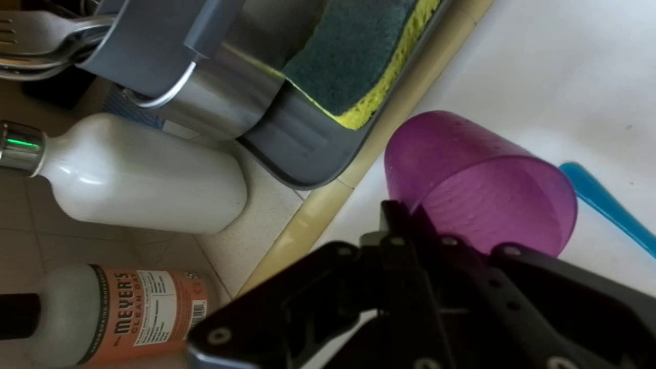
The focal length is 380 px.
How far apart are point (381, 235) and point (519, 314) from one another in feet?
0.207

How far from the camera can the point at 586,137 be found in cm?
35.1

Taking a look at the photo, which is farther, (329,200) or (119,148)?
(329,200)

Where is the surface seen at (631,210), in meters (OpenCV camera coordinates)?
(0.259, 0.021, 0.323)

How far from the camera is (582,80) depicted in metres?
0.357

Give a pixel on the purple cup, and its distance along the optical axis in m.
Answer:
(446,149), 0.163 m

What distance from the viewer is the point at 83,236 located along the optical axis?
388mm

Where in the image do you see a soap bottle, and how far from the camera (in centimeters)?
(149, 307), 27.2 centimeters

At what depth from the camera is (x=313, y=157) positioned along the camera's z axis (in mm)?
245

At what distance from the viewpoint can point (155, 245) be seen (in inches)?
15.81

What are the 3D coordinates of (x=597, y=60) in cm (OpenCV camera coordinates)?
(25.0, -11.8, 35.2)

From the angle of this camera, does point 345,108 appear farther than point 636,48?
No

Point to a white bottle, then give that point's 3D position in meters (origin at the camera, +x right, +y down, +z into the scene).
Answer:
(149,175), at (-0.125, -0.008, 0.259)

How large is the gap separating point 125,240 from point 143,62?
0.281 m

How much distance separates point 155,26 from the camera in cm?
19.7

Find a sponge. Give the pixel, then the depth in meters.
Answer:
[353,57], 0.216 meters

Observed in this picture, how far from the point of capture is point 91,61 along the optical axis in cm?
19.9

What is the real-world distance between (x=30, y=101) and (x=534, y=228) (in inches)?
26.32

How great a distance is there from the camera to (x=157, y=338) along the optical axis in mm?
279

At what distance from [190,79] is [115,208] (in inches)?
4.19
